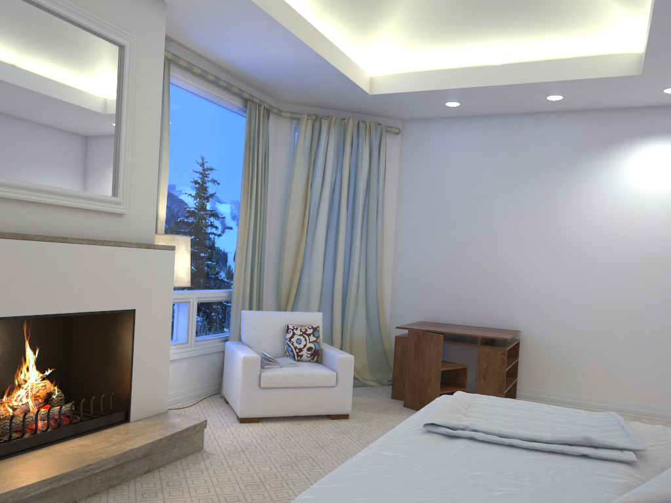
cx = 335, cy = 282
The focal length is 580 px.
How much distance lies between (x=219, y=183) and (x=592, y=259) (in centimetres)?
313

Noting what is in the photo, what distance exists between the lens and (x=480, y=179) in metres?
5.24

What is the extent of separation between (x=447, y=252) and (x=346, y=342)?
1.25 metres

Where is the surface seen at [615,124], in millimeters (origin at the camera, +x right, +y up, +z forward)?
(2308, 1301, 4780)

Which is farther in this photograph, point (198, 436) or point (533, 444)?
point (198, 436)

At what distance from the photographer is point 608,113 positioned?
4802 millimetres

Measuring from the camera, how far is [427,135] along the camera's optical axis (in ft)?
17.9

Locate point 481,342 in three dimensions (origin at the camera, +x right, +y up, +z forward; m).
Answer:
(1.16, -0.47, 4.58)

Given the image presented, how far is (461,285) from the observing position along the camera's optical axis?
532 cm

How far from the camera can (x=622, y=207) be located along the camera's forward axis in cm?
476

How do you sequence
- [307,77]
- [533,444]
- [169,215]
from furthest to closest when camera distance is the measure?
1. [307,77]
2. [169,215]
3. [533,444]

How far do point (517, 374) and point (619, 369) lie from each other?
0.81 meters

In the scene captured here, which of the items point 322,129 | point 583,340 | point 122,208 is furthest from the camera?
point 322,129

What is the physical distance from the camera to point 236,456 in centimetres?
318

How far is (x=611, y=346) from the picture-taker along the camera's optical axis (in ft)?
15.7

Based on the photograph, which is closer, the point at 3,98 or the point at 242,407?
the point at 3,98

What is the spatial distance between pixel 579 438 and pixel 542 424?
0.76 feet

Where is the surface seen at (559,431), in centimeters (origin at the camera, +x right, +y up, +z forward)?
(77, -51, 200)

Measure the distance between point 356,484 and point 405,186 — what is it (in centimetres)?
433

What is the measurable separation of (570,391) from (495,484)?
12.3 feet

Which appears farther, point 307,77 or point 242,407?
point 307,77

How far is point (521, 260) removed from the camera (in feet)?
16.7

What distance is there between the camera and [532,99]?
4.66 metres
